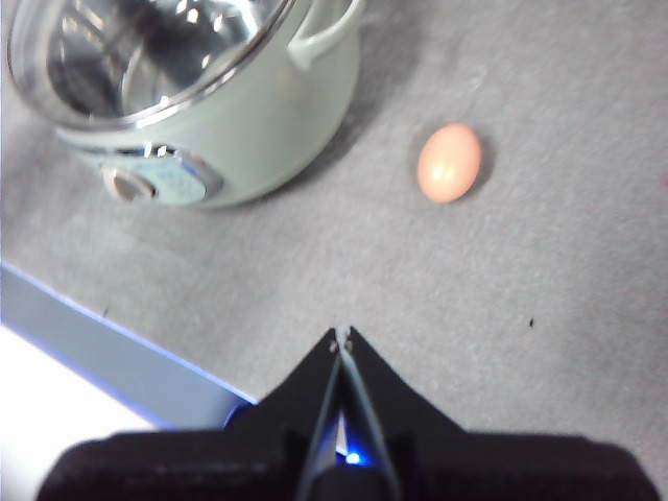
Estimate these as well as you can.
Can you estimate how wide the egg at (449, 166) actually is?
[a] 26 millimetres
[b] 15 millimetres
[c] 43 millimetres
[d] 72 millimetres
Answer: c
